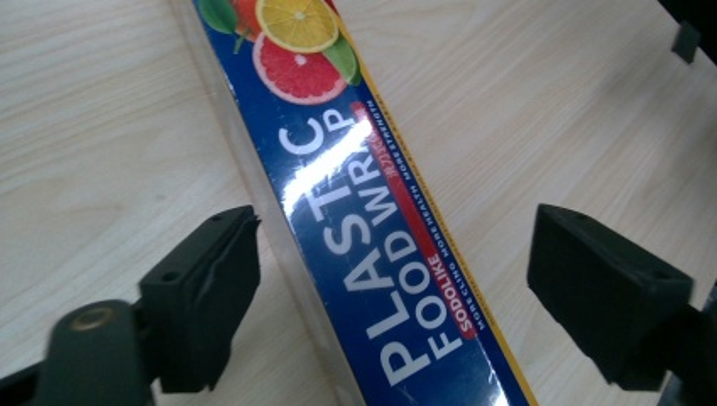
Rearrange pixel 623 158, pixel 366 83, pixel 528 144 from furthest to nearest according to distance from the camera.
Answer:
pixel 623 158 → pixel 528 144 → pixel 366 83

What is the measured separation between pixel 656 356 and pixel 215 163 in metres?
0.153

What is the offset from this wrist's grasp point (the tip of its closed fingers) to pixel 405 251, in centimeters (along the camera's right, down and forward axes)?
(0.5, 0.9, 0.5)

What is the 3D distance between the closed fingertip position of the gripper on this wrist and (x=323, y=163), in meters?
0.029

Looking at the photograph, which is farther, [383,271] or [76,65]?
[76,65]

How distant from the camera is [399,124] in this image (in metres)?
0.193

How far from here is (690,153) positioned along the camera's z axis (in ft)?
0.875

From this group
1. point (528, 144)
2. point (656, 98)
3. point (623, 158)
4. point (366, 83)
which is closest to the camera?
point (366, 83)

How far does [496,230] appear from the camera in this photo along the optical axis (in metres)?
0.192

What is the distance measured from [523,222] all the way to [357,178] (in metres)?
0.122

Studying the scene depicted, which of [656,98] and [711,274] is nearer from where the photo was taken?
[711,274]

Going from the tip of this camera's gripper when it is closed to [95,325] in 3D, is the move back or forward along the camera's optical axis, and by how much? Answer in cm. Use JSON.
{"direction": "back", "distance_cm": 5.4}

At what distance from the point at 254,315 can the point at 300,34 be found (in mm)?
107

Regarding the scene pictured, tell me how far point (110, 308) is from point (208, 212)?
9.1 centimetres

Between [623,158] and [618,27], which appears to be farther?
[618,27]

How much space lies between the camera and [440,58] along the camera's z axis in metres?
0.216

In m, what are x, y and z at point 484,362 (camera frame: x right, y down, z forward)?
(0.040, 0.051, 0.115)

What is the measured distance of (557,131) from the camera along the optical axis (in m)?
0.229

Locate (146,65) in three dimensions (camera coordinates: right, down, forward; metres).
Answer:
(-0.092, -0.060, 0.159)

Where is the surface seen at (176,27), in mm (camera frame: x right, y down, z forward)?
(-84, -81, 169)

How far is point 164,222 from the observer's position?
5.63 inches

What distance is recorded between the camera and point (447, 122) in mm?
203

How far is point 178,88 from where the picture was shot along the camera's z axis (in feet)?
0.528

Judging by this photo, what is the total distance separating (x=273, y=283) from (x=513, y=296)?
0.389ft

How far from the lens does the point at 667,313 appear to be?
0.206 feet

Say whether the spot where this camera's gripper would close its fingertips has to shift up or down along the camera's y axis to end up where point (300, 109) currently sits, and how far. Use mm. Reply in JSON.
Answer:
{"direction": "up", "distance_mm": 38}
